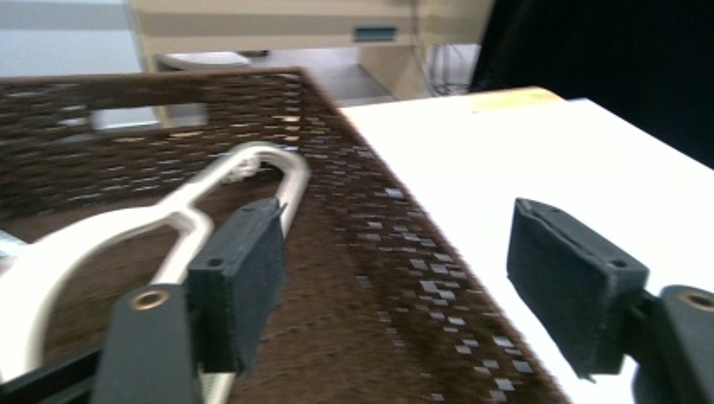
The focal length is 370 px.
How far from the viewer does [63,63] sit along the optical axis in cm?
109.7

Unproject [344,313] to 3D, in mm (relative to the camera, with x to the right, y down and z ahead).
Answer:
(-10, 86, 281)

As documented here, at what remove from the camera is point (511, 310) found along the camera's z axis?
31.4 cm

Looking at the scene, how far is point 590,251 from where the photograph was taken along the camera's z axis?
0.074m

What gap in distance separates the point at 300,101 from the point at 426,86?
1.695m

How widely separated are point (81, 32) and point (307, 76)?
1.150m

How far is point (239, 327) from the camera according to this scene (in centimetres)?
7.2

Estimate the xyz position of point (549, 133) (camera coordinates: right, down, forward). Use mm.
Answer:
(301, -107, 571)

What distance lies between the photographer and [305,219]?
1.139 feet

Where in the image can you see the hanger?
(169,219)

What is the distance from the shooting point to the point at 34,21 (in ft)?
3.308

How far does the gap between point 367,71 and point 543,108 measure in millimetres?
1637

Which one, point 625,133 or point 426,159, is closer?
point 426,159

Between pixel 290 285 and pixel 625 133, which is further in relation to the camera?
pixel 625 133

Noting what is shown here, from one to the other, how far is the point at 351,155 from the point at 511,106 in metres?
0.515

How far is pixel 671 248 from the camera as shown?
40.5 centimetres

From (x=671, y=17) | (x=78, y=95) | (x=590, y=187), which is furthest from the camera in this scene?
(x=671, y=17)

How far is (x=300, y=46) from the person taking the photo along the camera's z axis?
1.456m
